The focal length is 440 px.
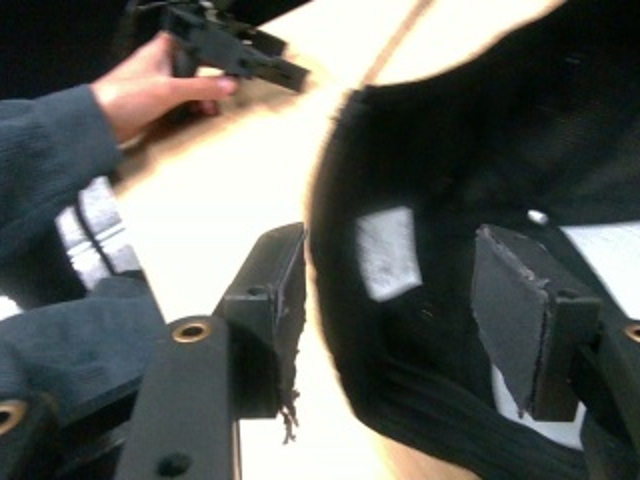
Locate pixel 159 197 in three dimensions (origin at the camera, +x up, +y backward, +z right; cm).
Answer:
(3.7, -38.2, -13.7)

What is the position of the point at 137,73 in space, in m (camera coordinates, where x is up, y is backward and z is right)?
(0.150, -0.398, -0.163)

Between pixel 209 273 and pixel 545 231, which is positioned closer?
pixel 545 231

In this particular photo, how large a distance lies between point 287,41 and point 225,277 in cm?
30.9

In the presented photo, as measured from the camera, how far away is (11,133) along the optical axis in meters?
0.35

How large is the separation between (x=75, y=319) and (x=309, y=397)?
0.22m

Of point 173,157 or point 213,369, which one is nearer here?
point 213,369

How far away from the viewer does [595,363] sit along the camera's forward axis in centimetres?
6.6

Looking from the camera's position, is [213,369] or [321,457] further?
[321,457]

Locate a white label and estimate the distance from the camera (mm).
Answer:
(385, 249), 247 mm

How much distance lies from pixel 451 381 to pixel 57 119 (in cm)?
36.1

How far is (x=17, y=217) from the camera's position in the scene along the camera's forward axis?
0.37 meters

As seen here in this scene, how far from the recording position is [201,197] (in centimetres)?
36.7

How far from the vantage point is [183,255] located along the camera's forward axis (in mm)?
328

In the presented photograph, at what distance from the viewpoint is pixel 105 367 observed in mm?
317

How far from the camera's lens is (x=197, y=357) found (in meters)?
0.06

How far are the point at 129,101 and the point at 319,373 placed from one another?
29.5cm

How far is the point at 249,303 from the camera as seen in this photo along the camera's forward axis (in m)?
0.07

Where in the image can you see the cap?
[625, 121]
